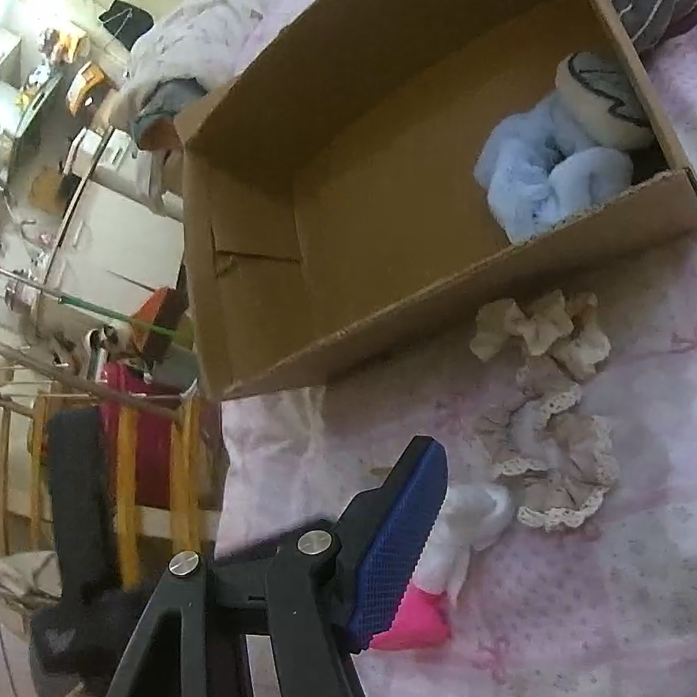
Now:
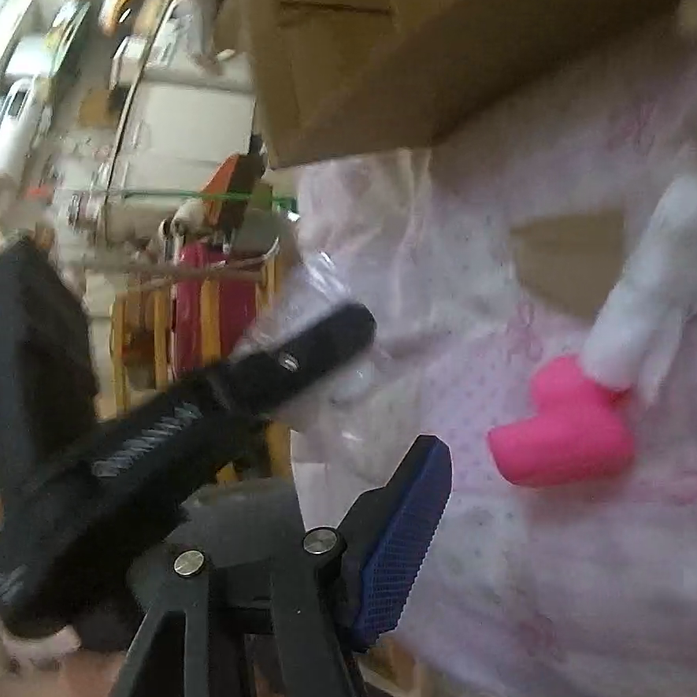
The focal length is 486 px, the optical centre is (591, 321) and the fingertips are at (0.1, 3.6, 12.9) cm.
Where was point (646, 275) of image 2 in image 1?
[443, 529]
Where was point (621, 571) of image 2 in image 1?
out of view
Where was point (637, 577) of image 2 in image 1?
out of view
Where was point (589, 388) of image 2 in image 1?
[416, 592]
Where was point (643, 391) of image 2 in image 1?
[450, 597]
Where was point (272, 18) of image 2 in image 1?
[209, 266]
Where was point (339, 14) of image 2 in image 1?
[260, 263]
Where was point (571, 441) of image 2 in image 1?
[407, 623]
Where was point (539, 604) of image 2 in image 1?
out of view
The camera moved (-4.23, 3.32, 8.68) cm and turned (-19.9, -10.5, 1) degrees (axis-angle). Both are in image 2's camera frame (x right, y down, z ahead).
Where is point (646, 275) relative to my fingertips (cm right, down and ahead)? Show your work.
In image 1: (443, 529)
Lens distortion: too large to triangulate
Estimated depth ≈ 13.9 cm
Right of the camera = (x − centre x) × depth / focal length = (646 − 591) × 13.9 / 486 = 1.6 cm
Down from the camera = (y − centre y) × depth / focal length = (275 − 321) × 13.9 / 486 = -1.3 cm
From the fingertips = (right, down, depth) − fingertips = (1.6, -1.3, 13.9) − (0.1, 3.6, 12.9) = (1.5, -4.9, 1.0) cm
Would the fingertips close on that exact spot? no
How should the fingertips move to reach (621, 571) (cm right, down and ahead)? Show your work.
In image 1: out of view, so can't triangulate
Estimated depth ≈ 15.5 cm
Right of the camera ≈ 1.1 cm
Down from the camera ≈ 8.8 cm
From the fingertips = (right, down, depth) − fingertips = (1.1, 8.8, 15.5) − (0.1, 3.6, 12.9) = (1.0, 5.2, 2.6) cm
Would the fingertips close on that exact spot? no
